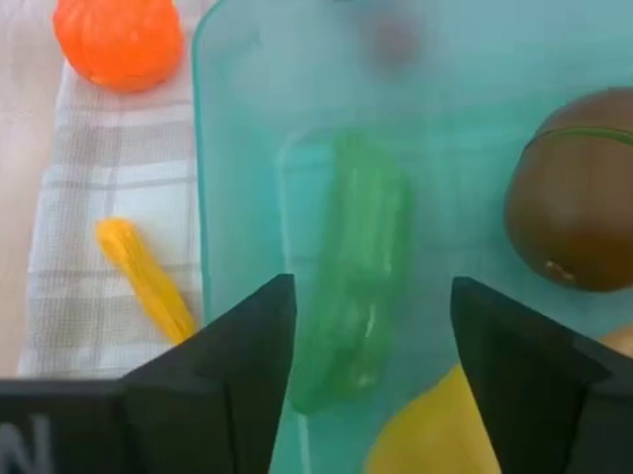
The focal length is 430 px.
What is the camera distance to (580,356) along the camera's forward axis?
0.07m

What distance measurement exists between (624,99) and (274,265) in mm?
127

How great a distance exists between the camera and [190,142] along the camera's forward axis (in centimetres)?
19.3

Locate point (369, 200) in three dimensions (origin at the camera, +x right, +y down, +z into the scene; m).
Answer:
(0.019, -0.013, 0.149)

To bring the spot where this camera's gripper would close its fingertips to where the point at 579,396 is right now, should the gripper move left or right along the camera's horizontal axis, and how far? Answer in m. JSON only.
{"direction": "right", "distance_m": 0.022}

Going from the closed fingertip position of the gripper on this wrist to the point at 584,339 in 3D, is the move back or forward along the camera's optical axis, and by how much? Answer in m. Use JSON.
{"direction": "back", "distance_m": 0.038}

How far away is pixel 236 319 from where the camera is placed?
0.268 ft

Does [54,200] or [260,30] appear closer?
[260,30]

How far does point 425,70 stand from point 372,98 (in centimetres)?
2.4

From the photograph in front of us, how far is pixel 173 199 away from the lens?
0.609 ft

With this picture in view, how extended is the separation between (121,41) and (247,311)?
149 mm

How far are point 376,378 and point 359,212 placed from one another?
57 millimetres

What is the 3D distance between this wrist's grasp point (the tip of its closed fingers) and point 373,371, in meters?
0.04

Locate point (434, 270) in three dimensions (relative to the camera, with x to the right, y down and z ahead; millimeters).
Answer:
(44, 13, 159)

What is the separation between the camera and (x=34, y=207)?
199mm

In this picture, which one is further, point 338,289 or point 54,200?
point 54,200

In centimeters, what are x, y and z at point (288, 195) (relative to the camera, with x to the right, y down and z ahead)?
(-1.1, -1.7, 17.7)

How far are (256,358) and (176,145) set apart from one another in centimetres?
14.6

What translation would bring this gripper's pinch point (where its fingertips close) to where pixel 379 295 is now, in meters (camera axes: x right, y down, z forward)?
(0.007, 0.002, 0.035)

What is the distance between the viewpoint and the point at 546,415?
6.6 cm

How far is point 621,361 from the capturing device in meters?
0.06

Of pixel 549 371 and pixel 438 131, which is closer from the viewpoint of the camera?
pixel 549 371

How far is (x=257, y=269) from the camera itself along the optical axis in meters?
0.16

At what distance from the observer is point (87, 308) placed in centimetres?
17.3

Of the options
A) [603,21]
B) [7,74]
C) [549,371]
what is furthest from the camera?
[7,74]

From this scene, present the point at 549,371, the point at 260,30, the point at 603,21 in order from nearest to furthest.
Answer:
the point at 549,371
the point at 260,30
the point at 603,21
